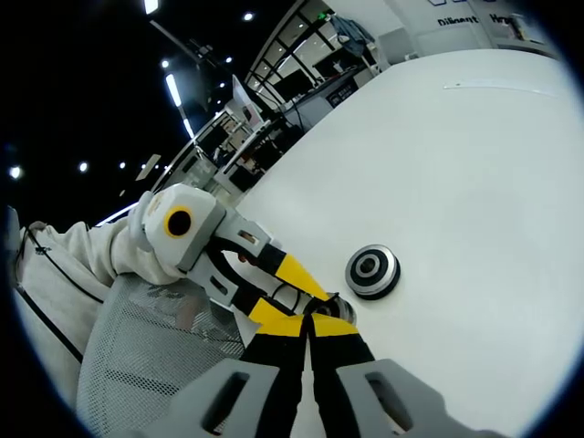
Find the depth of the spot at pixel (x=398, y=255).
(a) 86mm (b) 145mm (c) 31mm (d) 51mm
(b)
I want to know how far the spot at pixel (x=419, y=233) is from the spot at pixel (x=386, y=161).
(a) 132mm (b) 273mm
(a)
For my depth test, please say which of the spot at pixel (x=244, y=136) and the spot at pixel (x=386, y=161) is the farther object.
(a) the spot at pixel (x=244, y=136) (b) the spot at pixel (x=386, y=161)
(a)
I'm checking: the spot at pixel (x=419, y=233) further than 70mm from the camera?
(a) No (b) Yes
(b)
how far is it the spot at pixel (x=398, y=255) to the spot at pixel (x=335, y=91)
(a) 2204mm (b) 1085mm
(a)
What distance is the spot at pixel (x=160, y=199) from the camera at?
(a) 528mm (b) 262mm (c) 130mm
(c)
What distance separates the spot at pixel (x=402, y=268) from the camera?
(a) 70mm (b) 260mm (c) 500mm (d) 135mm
(d)
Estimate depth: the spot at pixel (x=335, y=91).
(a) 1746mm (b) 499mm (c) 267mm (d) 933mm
(a)
